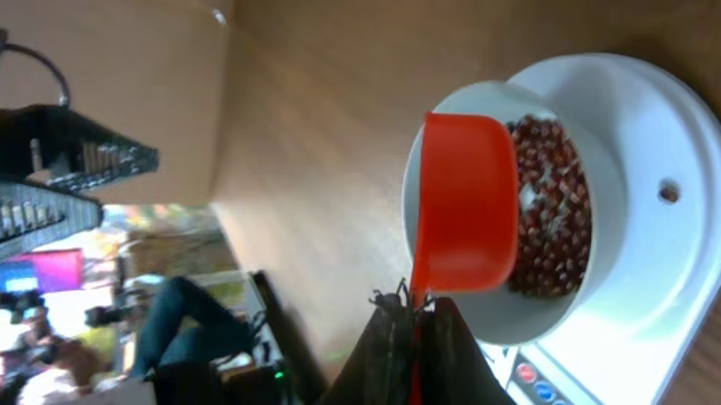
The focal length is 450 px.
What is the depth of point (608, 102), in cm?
20.6
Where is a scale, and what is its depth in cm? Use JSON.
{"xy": [605, 361], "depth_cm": 22.3}
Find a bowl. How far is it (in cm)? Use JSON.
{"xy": [510, 319], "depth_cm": 21.3}
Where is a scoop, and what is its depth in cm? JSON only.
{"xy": [467, 220], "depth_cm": 11.6}
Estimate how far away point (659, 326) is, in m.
0.202
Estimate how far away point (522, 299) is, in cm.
23.1
